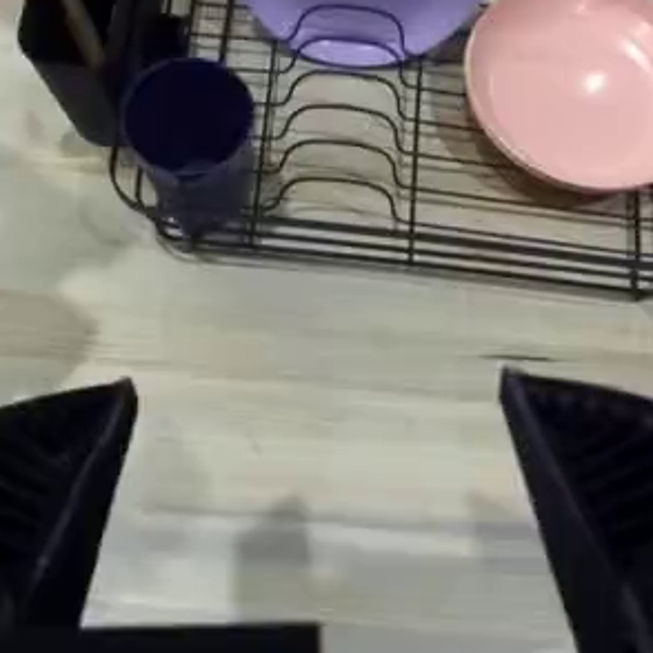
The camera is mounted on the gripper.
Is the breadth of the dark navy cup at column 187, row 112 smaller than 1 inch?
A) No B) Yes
A
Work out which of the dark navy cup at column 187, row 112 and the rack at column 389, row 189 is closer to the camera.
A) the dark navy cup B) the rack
A
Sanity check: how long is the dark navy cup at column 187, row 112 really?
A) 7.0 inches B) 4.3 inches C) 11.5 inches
B
